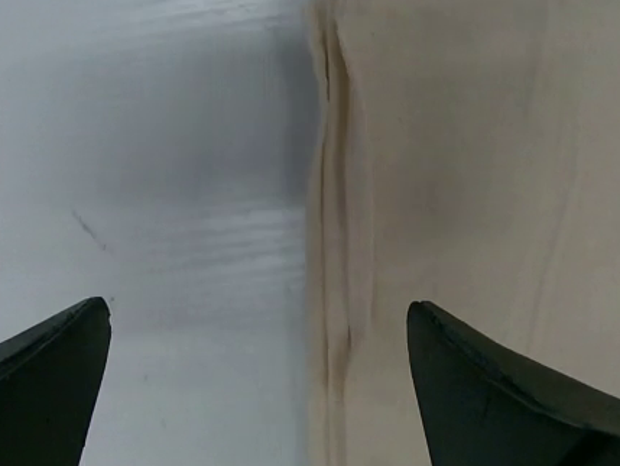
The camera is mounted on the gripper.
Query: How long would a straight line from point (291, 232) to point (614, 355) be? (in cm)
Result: Around 12.2 centimetres
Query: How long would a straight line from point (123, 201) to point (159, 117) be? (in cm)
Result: Around 3.2 centimetres
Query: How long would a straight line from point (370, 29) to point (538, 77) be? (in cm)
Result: Around 5.0 centimetres
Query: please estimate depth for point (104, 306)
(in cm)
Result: Around 14.4 centimetres
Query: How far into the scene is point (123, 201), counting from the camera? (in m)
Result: Around 0.187 metres
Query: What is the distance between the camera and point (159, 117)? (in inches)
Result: Around 6.9 inches
